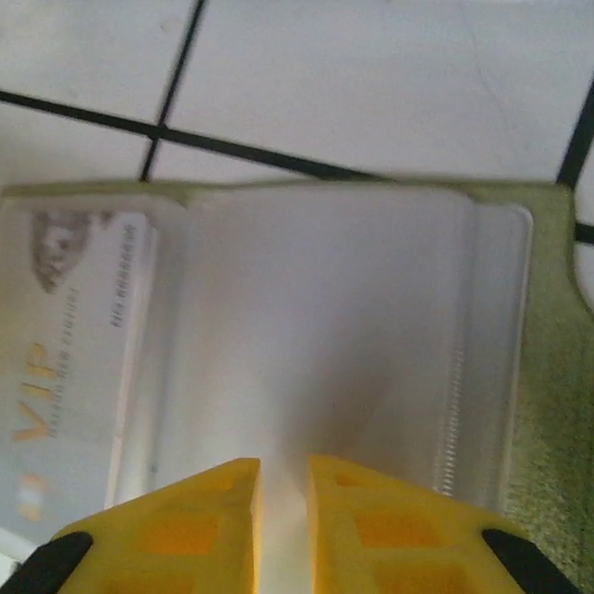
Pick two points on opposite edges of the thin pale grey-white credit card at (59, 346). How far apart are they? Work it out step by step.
Actual size ≈ 8.9 cm
Opposite edges: (29, 542), (80, 210)
Size in the image = √((80 − 29)² + (542 − 210)²) = 336 px
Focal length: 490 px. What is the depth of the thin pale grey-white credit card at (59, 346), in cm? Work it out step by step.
Distance from the camera = focal length × actual size ÷ size in the image = 490 × 8.9 ÷ 336 = 13.0 cm
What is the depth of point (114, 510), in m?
0.070
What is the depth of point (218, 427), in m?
0.113
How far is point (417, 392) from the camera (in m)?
0.099
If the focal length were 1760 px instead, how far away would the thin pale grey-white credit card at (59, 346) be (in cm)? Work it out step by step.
Distance from the camera = focal length × actual size ÷ size in the image = 1760 × 8.9 ÷ 336 = 46.6 cm
